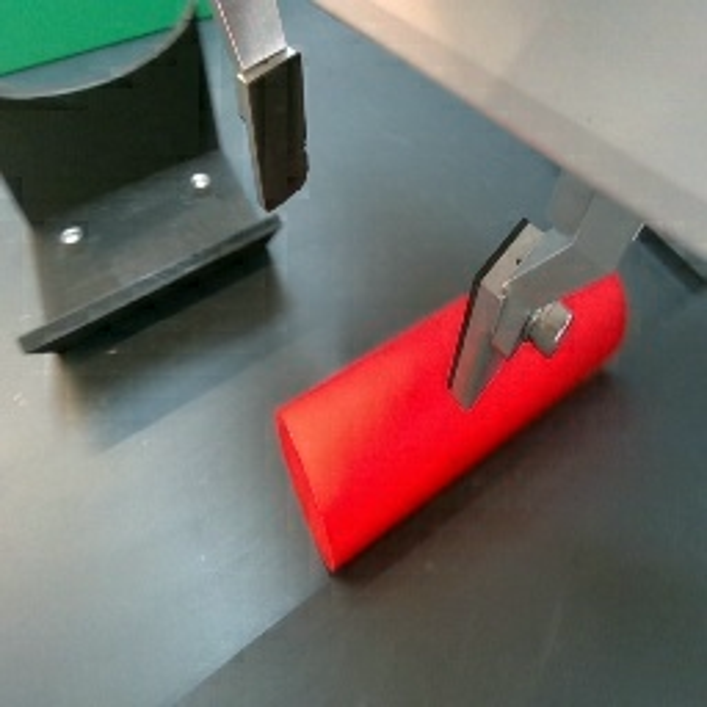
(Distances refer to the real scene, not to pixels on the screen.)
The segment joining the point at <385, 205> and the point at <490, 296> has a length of one hundred sixty-eight millimetres.
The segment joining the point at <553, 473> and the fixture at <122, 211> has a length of two hundred fifty-three millimetres.
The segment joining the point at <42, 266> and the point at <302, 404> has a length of one hundred seventy-eight millimetres.
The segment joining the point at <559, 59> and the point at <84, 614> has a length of two hundred two millimetres.
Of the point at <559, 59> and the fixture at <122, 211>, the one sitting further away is the fixture at <122, 211>.
